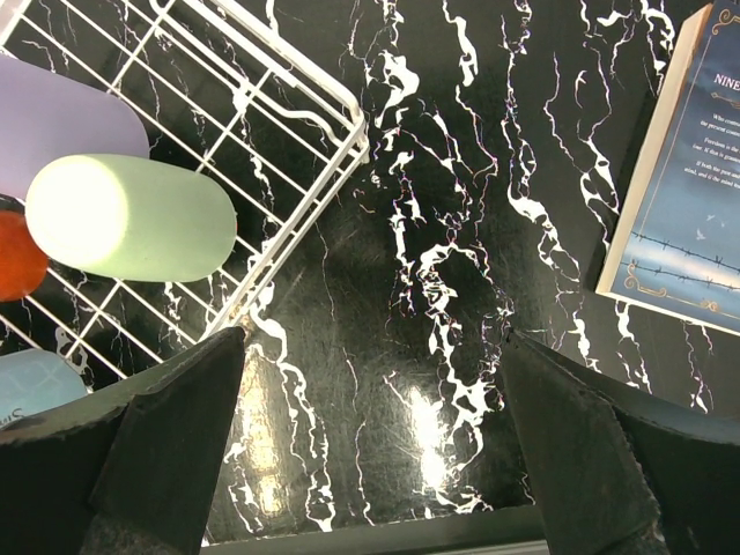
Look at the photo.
what is distance between the surface at (448, 434) and the surface at (404, 332)
Use mm. A rough figure will do.
=> Roughly 88mm in a straight line.
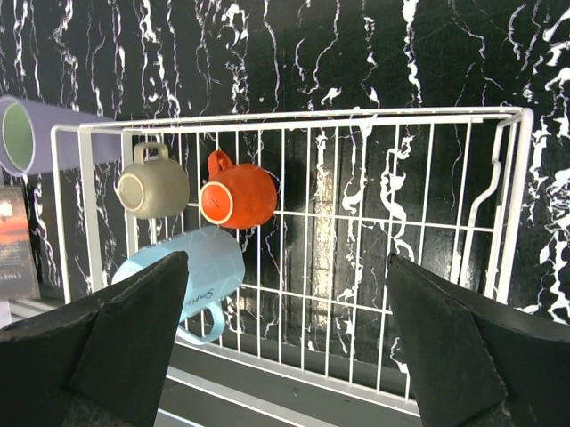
what is distance between the surface at (124, 294) and the surface at (235, 286)
Use mm. A rough figure will do.
=> Roughly 274mm in a straight line.
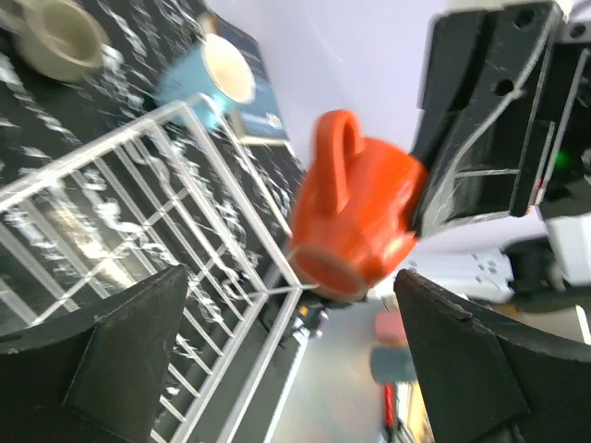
what is distance between the surface at (541, 170) and the surface at (86, 293)
Use mm. A rough figure will do.
=> Roughly 382mm in a straight line.
